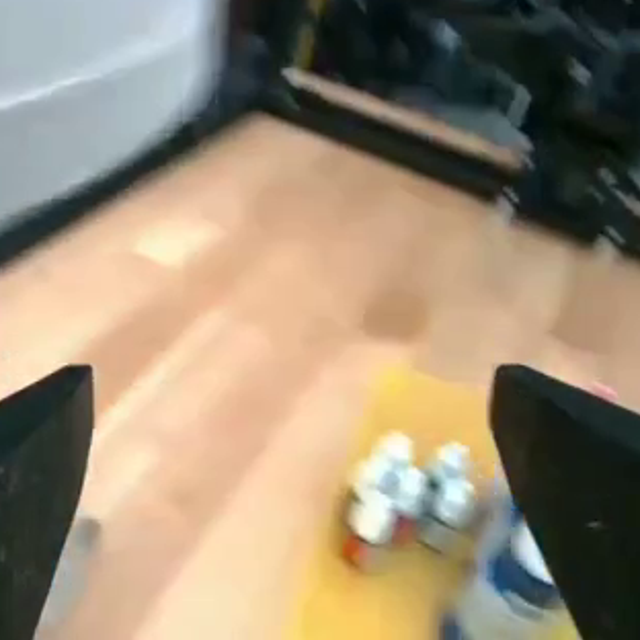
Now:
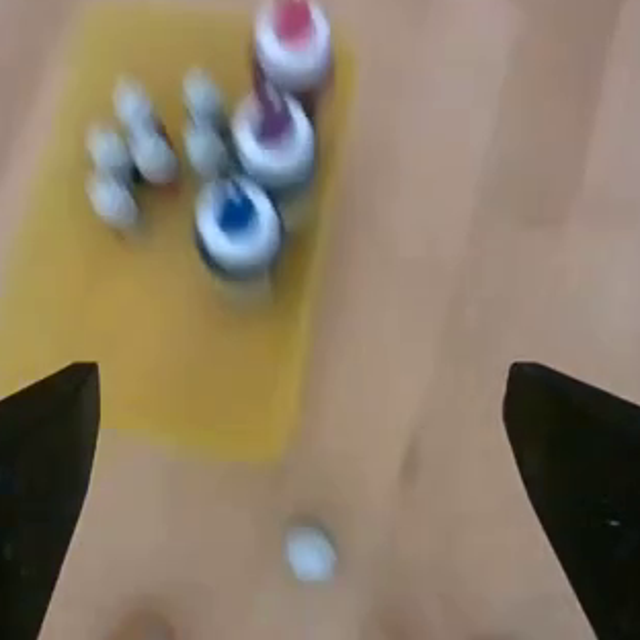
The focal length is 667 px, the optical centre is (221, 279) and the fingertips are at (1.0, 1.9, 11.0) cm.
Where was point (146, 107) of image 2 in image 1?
[410, 461]
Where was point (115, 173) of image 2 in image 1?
[390, 501]
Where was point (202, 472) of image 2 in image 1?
out of view
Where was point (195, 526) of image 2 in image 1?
out of view
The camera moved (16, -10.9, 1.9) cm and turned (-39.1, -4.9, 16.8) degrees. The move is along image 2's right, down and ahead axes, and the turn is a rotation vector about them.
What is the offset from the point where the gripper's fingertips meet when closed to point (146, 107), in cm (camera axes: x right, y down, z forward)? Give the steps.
In image 1: (410, 461)
Lens distortion: small
With the camera's turn undone = (410, 461) rotated by (39.1, 4.9, -16.8) degrees = (471, -95)
Parallax in x = 471 − 146 = 325 px
Pixels from centre = 471 − 221 = 250 px
Depth = (focal length × move right − pixels from centre × move ahead) ÷ parallax = (667 × 16 − 250 × 1.9) ÷ 325 = (10672 − 475) ÷ 325 = 10197 ÷ 325 = 31.4 cm
Right of the camera = (x − centre x) × depth ÷ focal length = (146 − 221) × 31.4 ÷ 667 = -3.5 cm
Down from the camera = (y − centre y) × depth ÷ focal length = (107 − 279) × 31.4 ÷ 667 = -8.1 cm
Offset = (right, down, depth) − fingertips = (-3.5, -8.1, 31.4) − (1.0, 1.9, 11.0) = (-4.5, -10.0, 20.4) cm
Is that point where the fingertips would close? no
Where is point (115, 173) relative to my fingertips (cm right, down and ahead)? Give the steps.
In image 1: (390, 501)
Lens distortion: small
With the camera's turn undone = (390, 501) rotated by (39.1, 4.9, -16.8) degrees = (451, -41)
Parallax in x = 451 − 115 = 336 px
Pixels from centre = 451 − 221 = 230 px
Depth = (focal length × move right − pixels from centre × move ahead) ÷ parallax = (667 × 16 − 230 × 1.9) ÷ 336 = (10672 − 437) ÷ 336 = 10235 ÷ 336 = 30.5 cm
Right of the camera = (x − centre x) × depth ÷ focal length = (115 − 221) × 30.5 ÷ 667 = -4.8 cm
Down from the camera = (y − centre y) × depth ÷ focal length = (173 − 279) × 30.5 ÷ 667 = -4.8 cm
Offset = (right, down, depth) − fingertips = (-4.8, -4.8, 30.5) − (1.0, 1.9, 11.0) = (-5.8, -6.7, 19.5) cm
Is that point where the fingertips would close? no
